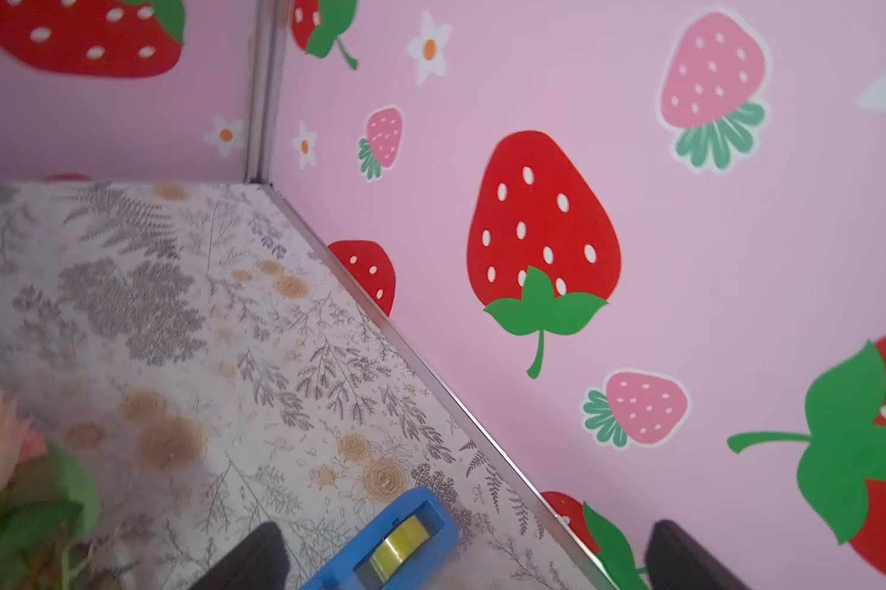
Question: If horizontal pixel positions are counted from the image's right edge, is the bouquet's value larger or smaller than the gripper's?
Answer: larger

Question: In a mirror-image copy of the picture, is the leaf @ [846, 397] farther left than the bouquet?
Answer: yes

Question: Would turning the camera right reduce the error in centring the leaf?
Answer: yes

